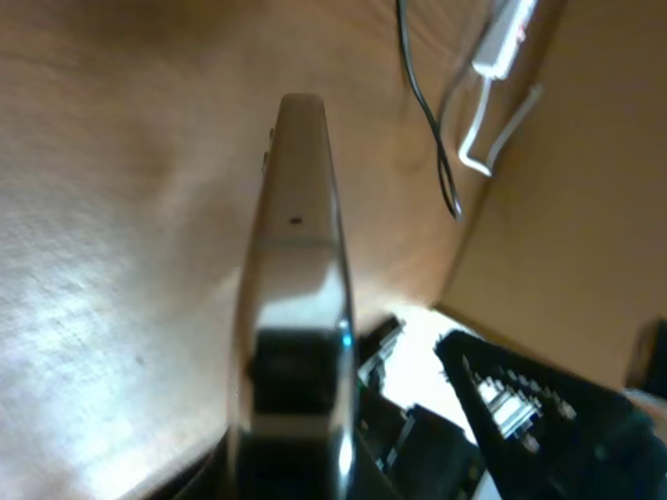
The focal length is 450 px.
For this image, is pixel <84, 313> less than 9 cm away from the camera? no
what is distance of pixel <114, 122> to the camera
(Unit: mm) 155 mm
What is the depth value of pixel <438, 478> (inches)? 15.5 in
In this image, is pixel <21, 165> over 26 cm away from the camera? no
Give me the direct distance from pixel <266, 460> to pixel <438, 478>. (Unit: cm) 38.7 cm
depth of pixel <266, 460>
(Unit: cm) 6.0 cm
